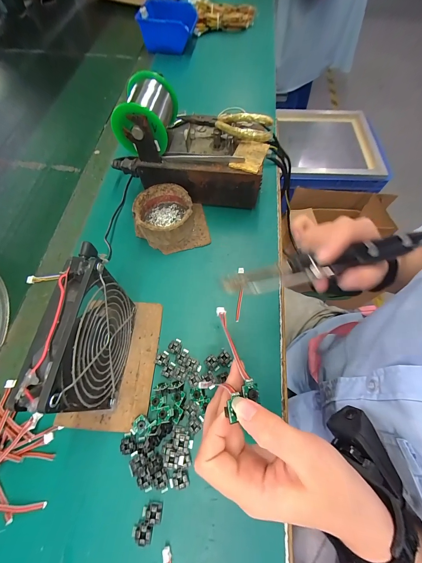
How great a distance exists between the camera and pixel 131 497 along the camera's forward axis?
0.230 meters

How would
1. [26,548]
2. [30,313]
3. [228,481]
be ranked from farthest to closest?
[30,313]
[26,548]
[228,481]

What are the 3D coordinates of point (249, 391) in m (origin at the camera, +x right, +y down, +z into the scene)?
(0.027, 0.080, 0.169)

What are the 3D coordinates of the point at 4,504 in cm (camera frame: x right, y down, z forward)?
(-19.7, 21.3, 22.3)

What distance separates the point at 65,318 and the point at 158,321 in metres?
0.133

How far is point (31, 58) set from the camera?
0.653 metres

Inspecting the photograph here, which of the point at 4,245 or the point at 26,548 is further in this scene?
the point at 4,245

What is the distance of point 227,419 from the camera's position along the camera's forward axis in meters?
0.158

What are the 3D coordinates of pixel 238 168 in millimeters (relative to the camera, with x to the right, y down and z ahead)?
(38, -155, 320)

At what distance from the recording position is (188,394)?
26.5 cm

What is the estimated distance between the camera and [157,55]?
0.627 meters

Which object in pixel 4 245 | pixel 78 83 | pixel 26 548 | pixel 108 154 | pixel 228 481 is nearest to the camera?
pixel 228 481

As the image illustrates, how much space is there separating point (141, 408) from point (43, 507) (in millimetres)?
121

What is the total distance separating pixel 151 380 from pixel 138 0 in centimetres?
103.6

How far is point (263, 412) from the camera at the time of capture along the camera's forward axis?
14.9 centimetres

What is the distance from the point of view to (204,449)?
150 millimetres

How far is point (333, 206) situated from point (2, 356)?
1.034m

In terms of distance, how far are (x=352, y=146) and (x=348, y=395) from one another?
1162mm

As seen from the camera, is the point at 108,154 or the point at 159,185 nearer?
the point at 159,185

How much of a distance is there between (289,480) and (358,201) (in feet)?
3.275

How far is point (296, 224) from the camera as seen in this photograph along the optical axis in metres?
0.252

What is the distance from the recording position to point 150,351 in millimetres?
284
